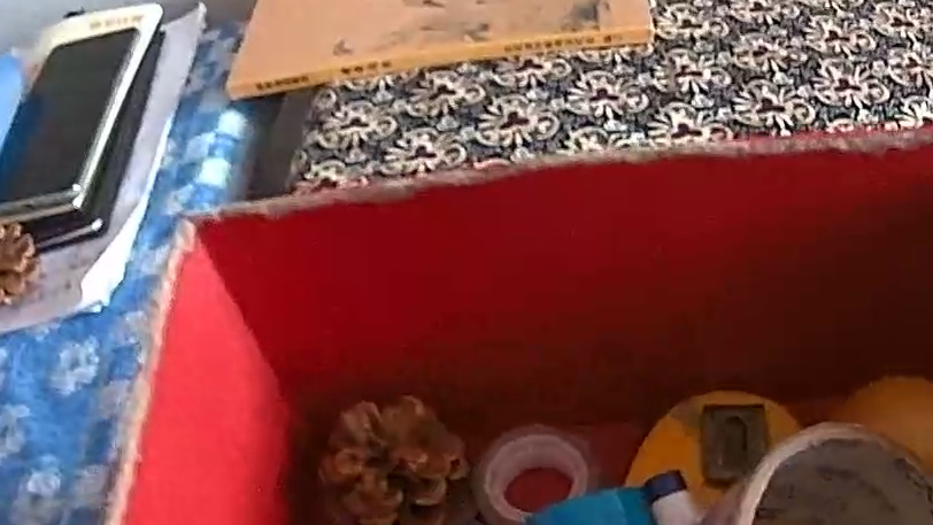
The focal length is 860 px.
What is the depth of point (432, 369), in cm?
27.7
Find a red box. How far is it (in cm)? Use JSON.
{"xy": [714, 263], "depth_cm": 24.6}
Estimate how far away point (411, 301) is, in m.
0.254
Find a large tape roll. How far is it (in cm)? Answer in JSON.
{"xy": [863, 504], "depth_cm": 22.9}
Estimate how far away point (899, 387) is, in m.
0.246
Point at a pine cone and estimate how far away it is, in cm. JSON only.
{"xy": [394, 470], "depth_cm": 27.0}
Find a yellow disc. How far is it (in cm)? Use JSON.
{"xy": [714, 435], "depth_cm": 28.0}
